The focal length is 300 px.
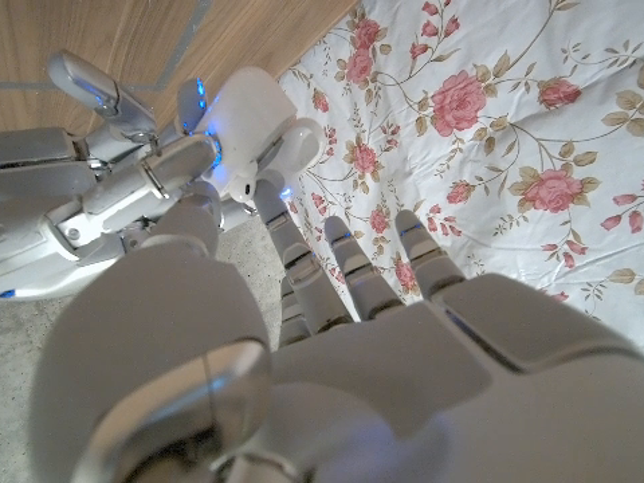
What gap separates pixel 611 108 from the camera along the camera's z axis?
0.390m

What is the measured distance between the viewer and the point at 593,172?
41.7cm

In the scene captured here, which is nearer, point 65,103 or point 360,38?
point 65,103

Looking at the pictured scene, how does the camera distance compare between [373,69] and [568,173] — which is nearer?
[568,173]

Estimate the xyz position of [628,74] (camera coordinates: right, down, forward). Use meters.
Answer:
(0.345, -0.174, 0.374)

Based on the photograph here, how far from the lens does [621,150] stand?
0.396 m

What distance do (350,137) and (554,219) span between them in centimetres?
36.8

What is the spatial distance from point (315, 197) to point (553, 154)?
0.444 meters

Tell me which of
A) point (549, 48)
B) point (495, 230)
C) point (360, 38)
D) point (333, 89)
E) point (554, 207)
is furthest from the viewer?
point (333, 89)

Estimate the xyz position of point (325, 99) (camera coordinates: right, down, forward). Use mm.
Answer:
(4, -275, 641)

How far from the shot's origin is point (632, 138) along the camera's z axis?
0.388 metres

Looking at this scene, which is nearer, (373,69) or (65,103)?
(65,103)

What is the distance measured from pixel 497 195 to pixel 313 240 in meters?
0.425

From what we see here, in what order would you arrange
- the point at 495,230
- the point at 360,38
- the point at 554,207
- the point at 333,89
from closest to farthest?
the point at 554,207
the point at 495,230
the point at 360,38
the point at 333,89

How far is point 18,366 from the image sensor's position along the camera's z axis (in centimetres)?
48.4

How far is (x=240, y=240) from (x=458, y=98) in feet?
1.988

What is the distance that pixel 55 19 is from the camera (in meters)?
0.307

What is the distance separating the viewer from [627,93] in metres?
0.380

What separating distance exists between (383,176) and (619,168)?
1.068 ft

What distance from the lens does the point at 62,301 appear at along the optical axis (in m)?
0.540

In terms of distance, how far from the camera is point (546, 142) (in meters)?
0.438

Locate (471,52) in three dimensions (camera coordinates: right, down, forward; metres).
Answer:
(0.214, -0.251, 0.459)

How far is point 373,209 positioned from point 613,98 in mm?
374
